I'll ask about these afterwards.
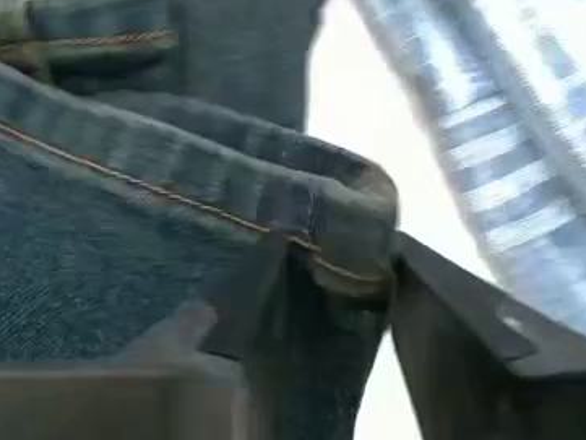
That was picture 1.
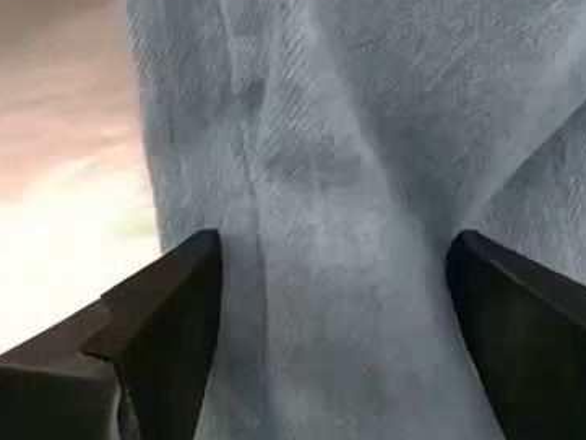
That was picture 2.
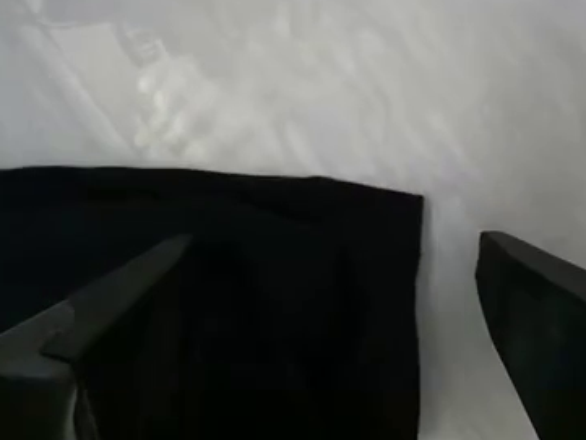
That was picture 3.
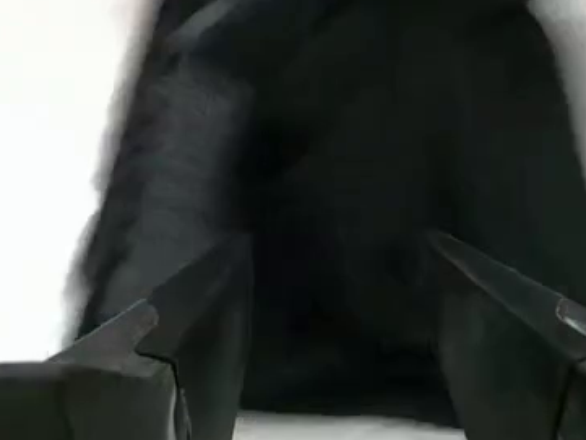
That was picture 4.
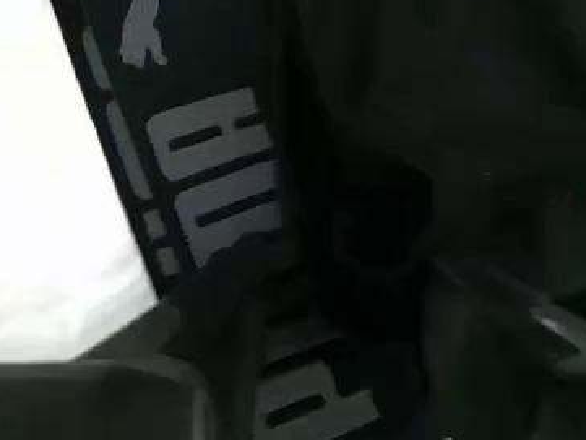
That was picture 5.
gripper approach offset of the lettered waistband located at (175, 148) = 2.7 cm
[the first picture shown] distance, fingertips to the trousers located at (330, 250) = 1.3 cm
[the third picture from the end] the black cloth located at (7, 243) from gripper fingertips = 10.2 cm
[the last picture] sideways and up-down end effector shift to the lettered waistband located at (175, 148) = Left 3.8 cm, up 1.5 cm
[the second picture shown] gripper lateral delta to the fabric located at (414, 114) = Right 1.5 cm
